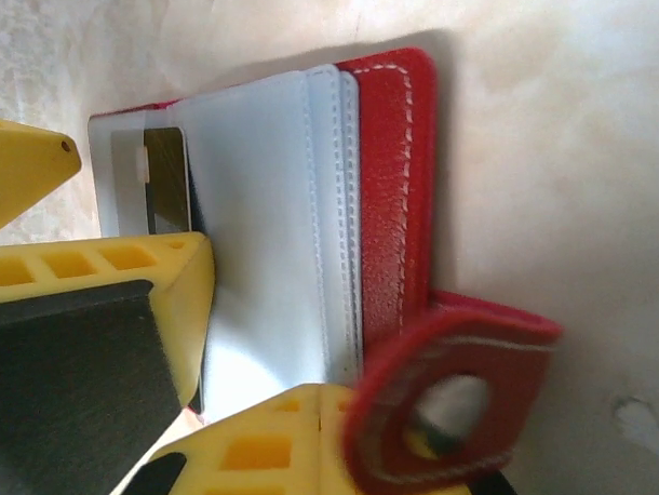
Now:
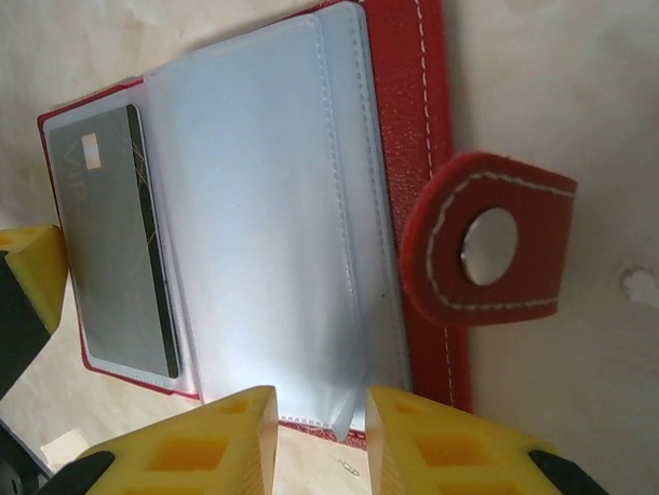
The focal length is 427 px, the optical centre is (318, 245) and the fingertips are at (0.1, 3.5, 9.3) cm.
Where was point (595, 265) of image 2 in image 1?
[585, 387]
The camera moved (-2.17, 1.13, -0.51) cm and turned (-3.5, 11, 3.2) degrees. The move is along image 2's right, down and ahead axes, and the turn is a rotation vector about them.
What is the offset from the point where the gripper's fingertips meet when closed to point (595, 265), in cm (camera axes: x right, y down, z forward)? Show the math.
Same point in image 1: (585, 387)
Lens distortion: small
Corrected for the turn = (585, 387) rotated by (3.5, -11, -3.2) degrees = (485, 336)
Disparity in x = 485 − 595 = -110 px
Pixels from centre = 485 − 318 = 167 px
Depth = (focal length × move right − pixels from centre × move ahead) ÷ disparity = (427 × (-2.17) − 167 × (-0.51)) ÷ (-110) = (-926.59 − (-85.17)) ÷ (-110) = -841.42 ÷ (-110) = 7.6 cm
Right of the camera = (x − centre x) × depth ÷ focal length = (595 − 318) × 7.6 ÷ 427 = 4.9 cm
Down from the camera = (y − centre y) × depth ÷ focal length = (265 − 245) × 7.6 ÷ 427 = 0.4 cm
Offset = (right, down, depth) − fingertips = (4.9, 0.4, 7.6) − (0.1, 3.5, 9.3) = (4.8, -3.1, -1.7) cm
Is that point where the fingertips would close? no
